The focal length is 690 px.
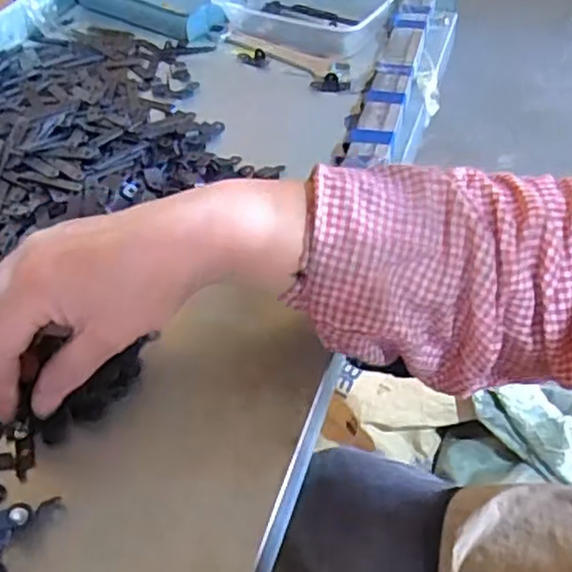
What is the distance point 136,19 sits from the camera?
2.186ft

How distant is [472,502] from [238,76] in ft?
1.312

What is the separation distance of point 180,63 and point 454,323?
39.1 cm

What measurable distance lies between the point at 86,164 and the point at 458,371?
29.2 cm

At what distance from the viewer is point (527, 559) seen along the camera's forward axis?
48.8 cm

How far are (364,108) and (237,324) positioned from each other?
0.725 ft

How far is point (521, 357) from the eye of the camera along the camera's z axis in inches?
14.54

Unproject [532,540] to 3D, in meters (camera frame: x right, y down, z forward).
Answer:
(0.173, 0.177, 0.499)

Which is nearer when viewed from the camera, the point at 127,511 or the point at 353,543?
the point at 127,511

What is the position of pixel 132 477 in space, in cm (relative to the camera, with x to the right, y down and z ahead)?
(-7.5, 9.2, 34.9)

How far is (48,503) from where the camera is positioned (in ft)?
1.116

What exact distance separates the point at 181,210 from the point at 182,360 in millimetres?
99

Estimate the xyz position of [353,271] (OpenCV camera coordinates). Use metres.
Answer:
(0.033, -0.008, 0.332)

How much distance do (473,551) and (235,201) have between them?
320 millimetres

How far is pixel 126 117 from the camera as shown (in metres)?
0.540

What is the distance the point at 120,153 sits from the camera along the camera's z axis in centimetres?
49.8

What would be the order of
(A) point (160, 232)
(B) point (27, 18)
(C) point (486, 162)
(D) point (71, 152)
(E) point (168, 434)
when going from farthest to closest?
1. (C) point (486, 162)
2. (B) point (27, 18)
3. (D) point (71, 152)
4. (E) point (168, 434)
5. (A) point (160, 232)

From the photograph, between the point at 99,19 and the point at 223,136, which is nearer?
the point at 223,136

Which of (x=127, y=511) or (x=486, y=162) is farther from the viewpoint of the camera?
(x=486, y=162)

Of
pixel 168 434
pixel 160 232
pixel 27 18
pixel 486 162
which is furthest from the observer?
pixel 486 162

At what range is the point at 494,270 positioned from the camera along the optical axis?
1.103ft

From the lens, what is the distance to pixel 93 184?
46.8 centimetres

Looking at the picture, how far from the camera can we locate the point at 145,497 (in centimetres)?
34.1
